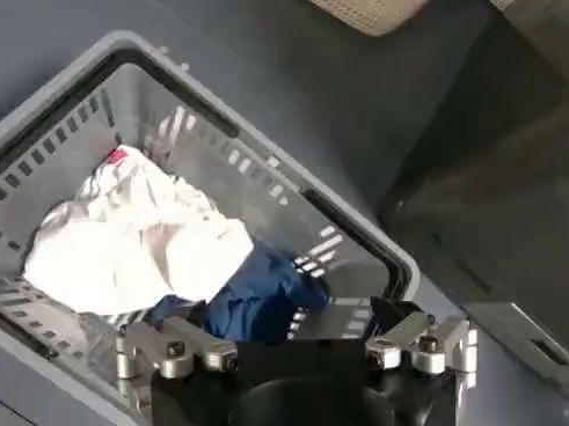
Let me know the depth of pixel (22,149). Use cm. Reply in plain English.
Its depth is about 36.6 cm.

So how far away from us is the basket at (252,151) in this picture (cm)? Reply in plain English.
Looks like 44.0 cm.

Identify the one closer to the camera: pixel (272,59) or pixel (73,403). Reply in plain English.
Pixel (73,403), I think.

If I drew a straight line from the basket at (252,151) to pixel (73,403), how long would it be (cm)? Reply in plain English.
Around 40.0 cm, point to point.

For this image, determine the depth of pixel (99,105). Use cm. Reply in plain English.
Approximately 43.9 cm.

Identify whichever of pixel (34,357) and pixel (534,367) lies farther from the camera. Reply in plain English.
Pixel (534,367) is the more distant one.

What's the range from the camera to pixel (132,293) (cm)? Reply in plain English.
Around 51.3 cm.

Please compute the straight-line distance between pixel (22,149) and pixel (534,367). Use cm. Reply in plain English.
Approximately 91.0 cm.

